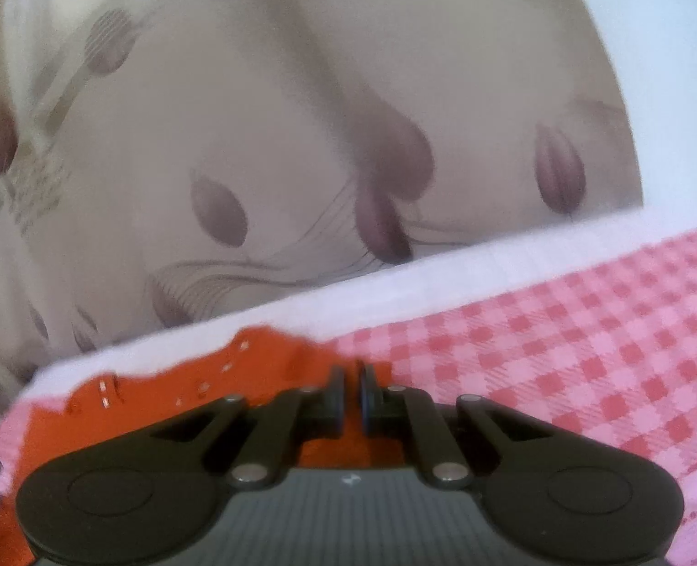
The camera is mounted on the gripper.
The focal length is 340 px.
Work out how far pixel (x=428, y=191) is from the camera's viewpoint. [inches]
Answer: 9.3 inches
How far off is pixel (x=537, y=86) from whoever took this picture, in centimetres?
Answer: 19.8 centimetres
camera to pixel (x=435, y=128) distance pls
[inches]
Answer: 8.1 inches
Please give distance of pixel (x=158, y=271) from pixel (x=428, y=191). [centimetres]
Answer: 29.7 centimetres
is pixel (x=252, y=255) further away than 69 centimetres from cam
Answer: no
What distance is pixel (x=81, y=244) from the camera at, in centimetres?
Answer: 33.0 centimetres
